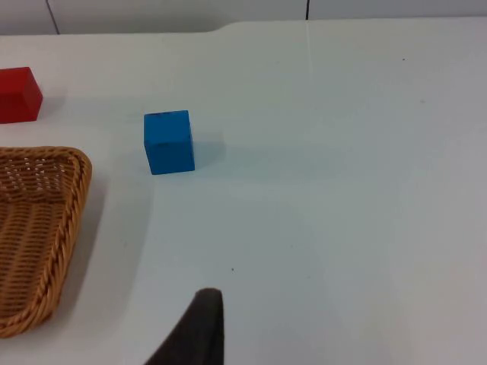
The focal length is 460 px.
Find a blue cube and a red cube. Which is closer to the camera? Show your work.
Blue cube: at (168, 141), depth ≈ 49.0 cm
Red cube: at (20, 96), depth ≈ 56.4 cm
Comparison: 49.0 < 56.4
Answer: blue cube
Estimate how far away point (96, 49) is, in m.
0.693
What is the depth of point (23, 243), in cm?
45.4
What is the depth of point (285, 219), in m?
0.481
